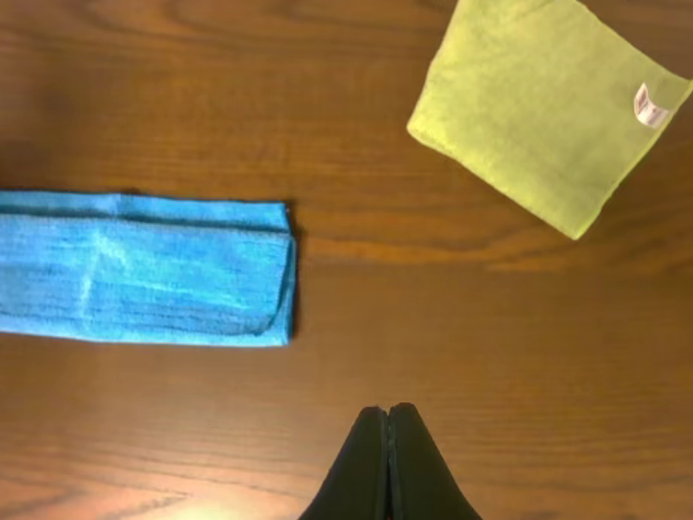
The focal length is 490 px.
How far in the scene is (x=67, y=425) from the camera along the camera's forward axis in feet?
1.290

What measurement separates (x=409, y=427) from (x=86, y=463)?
15.32 inches

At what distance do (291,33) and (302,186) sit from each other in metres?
0.149

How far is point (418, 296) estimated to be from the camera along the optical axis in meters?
0.388

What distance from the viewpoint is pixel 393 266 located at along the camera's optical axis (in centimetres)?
39.5

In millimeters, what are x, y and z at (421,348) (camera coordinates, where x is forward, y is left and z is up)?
(379, -59, -69)

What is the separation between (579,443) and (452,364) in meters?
0.110

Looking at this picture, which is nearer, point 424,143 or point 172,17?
point 424,143

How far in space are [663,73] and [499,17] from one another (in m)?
0.151

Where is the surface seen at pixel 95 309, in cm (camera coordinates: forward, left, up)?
(39.2, 19.3, -3.9)

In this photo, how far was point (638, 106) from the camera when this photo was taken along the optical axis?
39.8 centimetres

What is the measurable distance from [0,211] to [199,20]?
24.1 cm

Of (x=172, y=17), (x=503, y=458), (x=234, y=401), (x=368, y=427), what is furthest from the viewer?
(x=172, y=17)

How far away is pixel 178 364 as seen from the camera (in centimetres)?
39.5

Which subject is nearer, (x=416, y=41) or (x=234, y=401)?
(x=234, y=401)

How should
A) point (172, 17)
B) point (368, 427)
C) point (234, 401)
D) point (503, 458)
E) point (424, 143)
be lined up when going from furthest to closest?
1. point (172, 17)
2. point (424, 143)
3. point (234, 401)
4. point (503, 458)
5. point (368, 427)

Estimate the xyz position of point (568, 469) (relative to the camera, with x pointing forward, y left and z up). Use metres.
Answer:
(0.349, -0.165, -0.155)

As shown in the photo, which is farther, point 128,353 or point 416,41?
point 416,41

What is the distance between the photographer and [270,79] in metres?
0.443

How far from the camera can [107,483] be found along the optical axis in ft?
1.249

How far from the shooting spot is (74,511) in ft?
1.242

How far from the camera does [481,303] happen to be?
0.382 metres

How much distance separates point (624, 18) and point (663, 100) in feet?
0.293
